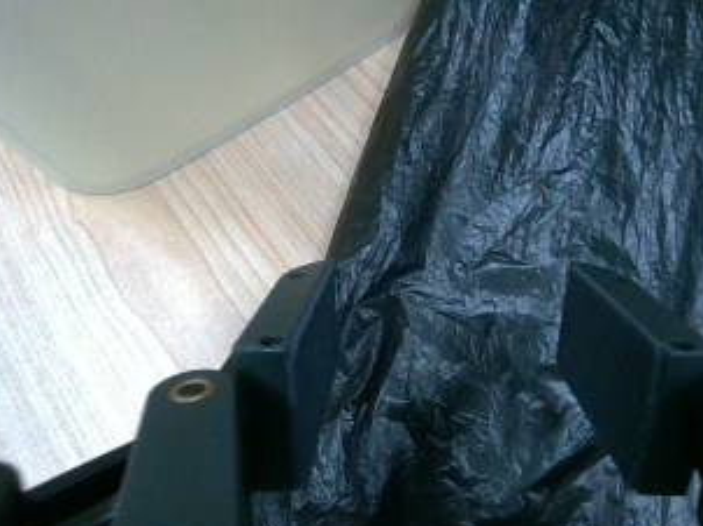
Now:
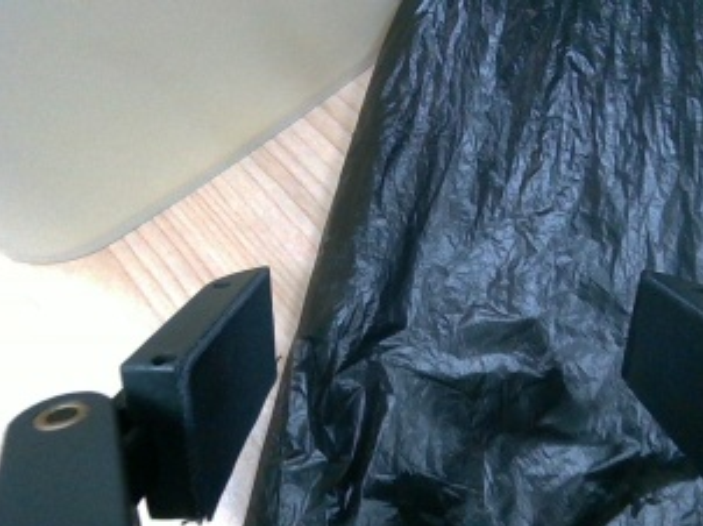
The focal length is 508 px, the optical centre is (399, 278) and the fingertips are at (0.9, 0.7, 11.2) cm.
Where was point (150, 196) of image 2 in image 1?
[195, 139]
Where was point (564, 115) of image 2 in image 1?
[588, 82]
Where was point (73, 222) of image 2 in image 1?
[126, 158]
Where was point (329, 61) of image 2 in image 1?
[367, 22]
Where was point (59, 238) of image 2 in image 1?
[111, 172]
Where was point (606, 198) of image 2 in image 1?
[622, 161]
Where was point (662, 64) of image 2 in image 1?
[686, 39]
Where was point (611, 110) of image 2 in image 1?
[633, 80]
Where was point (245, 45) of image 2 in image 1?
out of view
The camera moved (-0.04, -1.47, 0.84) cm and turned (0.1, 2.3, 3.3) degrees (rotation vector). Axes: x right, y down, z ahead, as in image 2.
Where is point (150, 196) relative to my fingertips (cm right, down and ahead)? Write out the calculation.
In image 1: (195, 139)
Lens distortion: small
Without the rotation = (195, 139) rotated by (-0.1, -2.3, -3.3) degrees = (163, 150)
Shift in y = 150 − 196 = -46 px
Pixels from centre = 150 − 278 = -128 px
Depth = (focal length × move down − pixels from centre × move ahead) ÷ shift = (508 × (-1.47) − (-128) × 0.84) ÷ (-46) = (-746.76 − (-107.52)) ÷ (-46) = -639.24 ÷ (-46) = 13.9 cm
Right of the camera = (x − centre x) × depth ÷ focal length = (150 − 399) × 13.9 ÷ 508 = -6.8 cm
Down from the camera = (y − centre y) × depth ÷ focal length = (196 − 278) × 13.9 ÷ 508 = -2.2 cm
Offset = (right, down, depth) − fingertips = (-6.8, -2.2, 13.9) − (0.9, 0.7, 11.2) = (-7.7, -2.9, 2.7) cm
Between the fingers? no
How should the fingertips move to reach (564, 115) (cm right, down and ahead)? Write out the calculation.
In image 1: (588, 82)
Lens distortion: small
Without the rotation = (588, 82) rotated by (-0.1, -2.3, -3.3) degrees = (554, 76)
Shift in y = 76 − 115 = -39 px
Pixels from centre = 76 − 278 = -202 px
Depth = (focal length × move down − pixels from centre × move ahead) ÷ shift = (508 × (-1.47) − (-202) × 0.84) ÷ (-39) = (-746.76 − (-169.68)) ÷ (-39) = -577.08 ÷ (-39) = 14.8 cm
Right of the camera = (x − centre x) × depth ÷ focal length = (564 − 399) × 14.8 ÷ 508 = 4.8 cm
Down from the camera = (y − centre y) × depth ÷ focal length = (115 − 278) × 14.8 ÷ 508 = -4.7 cm
Offset = (right, down, depth) − fingertips = (4.8, -4.7, 14.8) − (0.9, 0.7, 11.2) = (3.9, -5.4, 3.6) cm
Between the fingers? no
